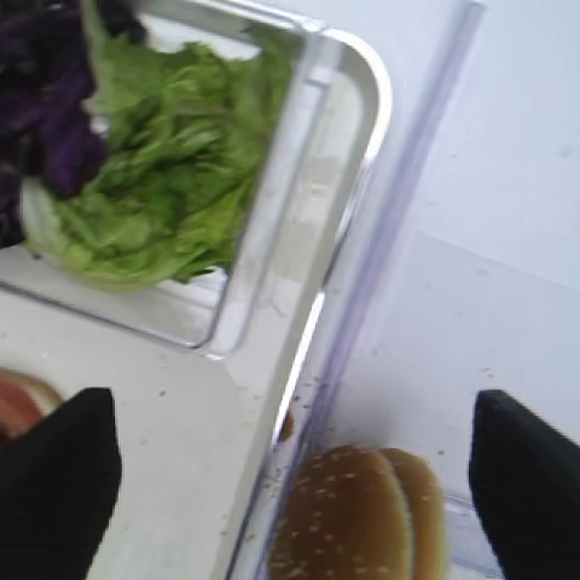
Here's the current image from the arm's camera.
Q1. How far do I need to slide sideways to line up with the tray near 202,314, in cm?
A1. Roughly 4.5 cm left for the tray near 202,314.

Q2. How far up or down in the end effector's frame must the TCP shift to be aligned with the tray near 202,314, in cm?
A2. The gripper should go 5.3 cm down.

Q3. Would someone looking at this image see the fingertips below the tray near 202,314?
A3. Yes.

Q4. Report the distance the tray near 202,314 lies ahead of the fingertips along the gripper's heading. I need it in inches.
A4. The tray near 202,314: 6.5 in.

